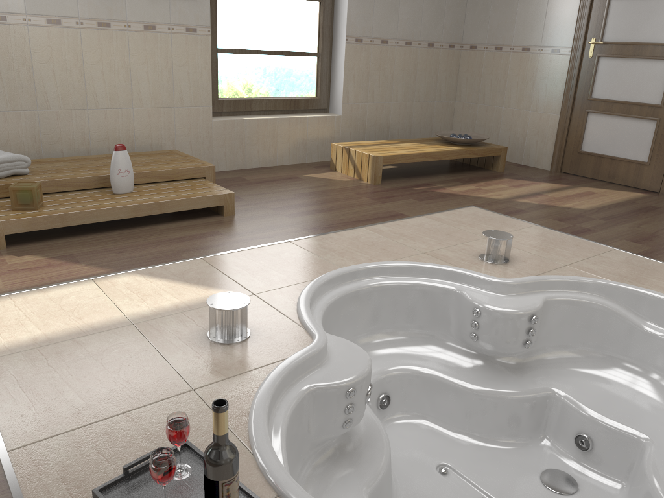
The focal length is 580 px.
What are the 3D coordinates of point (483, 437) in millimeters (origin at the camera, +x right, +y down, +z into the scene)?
(667, 830, 2533)

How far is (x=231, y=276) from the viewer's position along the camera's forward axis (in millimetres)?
2531

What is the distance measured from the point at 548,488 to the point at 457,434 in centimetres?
43

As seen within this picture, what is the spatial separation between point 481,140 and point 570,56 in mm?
1041

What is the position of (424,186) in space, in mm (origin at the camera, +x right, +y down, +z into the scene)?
(708, -479, 4406)

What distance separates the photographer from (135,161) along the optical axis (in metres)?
3.70

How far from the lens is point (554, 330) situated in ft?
8.78

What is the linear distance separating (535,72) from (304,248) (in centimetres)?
344

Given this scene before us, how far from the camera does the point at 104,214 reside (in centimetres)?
295

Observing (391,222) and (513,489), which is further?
(391,222)

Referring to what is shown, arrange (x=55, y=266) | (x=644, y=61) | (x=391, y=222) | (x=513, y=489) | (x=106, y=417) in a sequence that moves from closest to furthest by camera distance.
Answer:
(x=106, y=417) < (x=513, y=489) < (x=55, y=266) < (x=391, y=222) < (x=644, y=61)

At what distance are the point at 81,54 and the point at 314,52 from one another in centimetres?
201

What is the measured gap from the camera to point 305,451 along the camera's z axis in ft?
6.21

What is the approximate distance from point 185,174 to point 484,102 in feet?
11.1

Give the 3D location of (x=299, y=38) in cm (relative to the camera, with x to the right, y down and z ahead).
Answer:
(-28, -178, 486)

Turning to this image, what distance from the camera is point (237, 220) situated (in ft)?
10.9

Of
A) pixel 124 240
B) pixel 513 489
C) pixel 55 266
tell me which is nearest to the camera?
pixel 513 489

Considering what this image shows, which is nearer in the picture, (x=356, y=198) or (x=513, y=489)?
(x=513, y=489)

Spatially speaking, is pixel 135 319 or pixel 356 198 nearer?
pixel 135 319

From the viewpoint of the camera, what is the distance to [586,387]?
2.55 metres

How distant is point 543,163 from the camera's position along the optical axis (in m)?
5.31

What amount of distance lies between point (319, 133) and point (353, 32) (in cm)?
91

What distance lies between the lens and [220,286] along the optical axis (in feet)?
7.93
